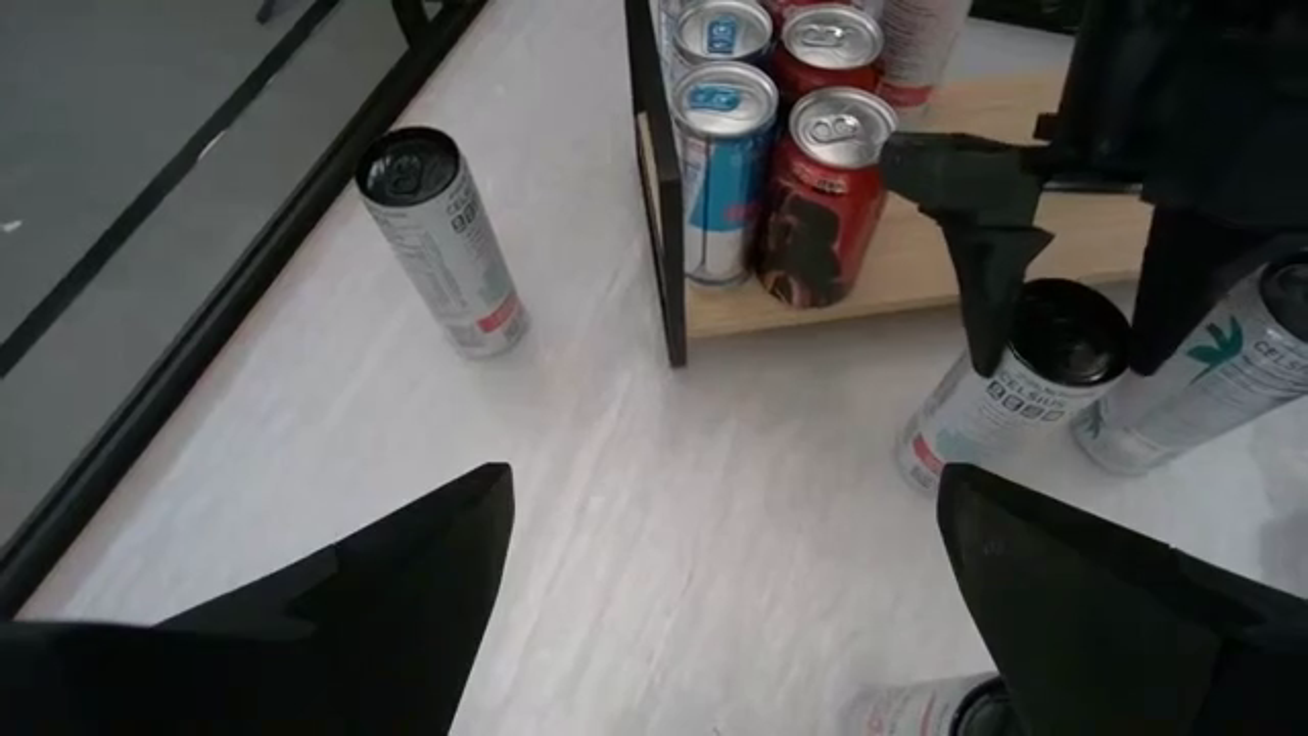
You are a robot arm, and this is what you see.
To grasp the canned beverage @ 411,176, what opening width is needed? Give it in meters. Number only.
0.051
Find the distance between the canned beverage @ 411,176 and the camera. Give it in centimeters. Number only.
33.1
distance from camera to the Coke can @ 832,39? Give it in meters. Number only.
0.351
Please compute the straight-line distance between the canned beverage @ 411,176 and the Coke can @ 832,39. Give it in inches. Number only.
9.1
